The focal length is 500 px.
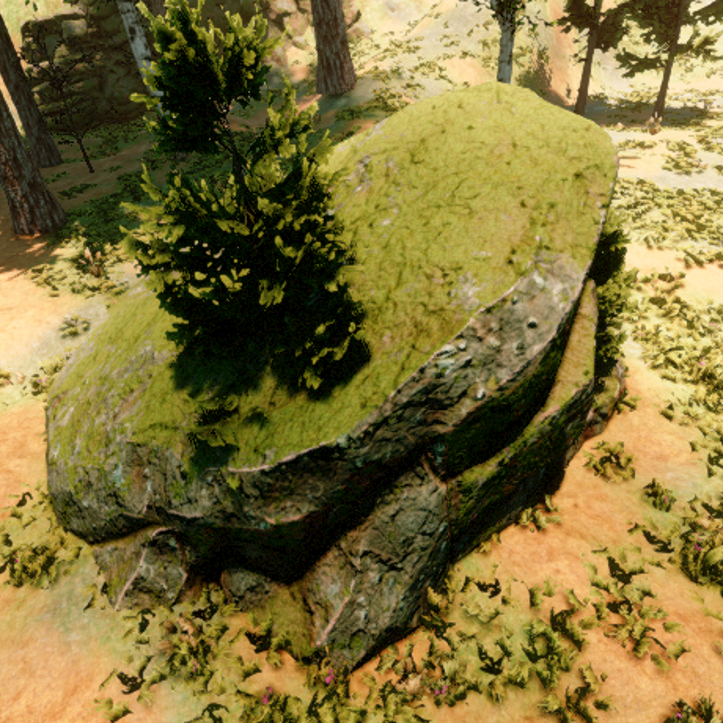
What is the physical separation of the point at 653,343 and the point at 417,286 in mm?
6810

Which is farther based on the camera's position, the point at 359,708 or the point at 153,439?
the point at 153,439

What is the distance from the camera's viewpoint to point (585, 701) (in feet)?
19.6

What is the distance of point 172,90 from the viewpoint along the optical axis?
476cm

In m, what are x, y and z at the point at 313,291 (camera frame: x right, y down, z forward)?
(-0.65, -0.95, 6.69)

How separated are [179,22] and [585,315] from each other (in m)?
5.91

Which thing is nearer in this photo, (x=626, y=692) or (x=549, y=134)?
(x=626, y=692)

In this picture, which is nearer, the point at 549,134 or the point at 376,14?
the point at 549,134

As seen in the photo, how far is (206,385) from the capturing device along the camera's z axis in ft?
22.2

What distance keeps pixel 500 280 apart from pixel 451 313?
2.03 feet

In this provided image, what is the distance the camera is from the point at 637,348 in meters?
10.3

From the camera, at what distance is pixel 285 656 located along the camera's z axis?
6444 millimetres

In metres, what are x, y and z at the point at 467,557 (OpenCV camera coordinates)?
(1.48, 2.74, 7.20)

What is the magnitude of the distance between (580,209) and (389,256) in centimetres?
234

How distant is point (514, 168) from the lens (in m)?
6.43

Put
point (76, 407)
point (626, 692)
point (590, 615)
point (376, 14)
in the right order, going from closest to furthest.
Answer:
point (626, 692) → point (590, 615) → point (76, 407) → point (376, 14)

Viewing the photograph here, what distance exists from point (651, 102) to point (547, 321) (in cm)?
2732

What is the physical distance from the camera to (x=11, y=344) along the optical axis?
37.7ft

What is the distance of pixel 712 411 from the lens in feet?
30.1

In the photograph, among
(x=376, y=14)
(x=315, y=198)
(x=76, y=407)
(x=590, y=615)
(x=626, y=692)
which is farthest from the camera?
(x=376, y=14)

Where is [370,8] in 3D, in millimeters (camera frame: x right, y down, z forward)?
(531, -23683, 33193)

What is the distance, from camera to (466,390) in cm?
546

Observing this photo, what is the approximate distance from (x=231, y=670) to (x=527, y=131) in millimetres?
7929
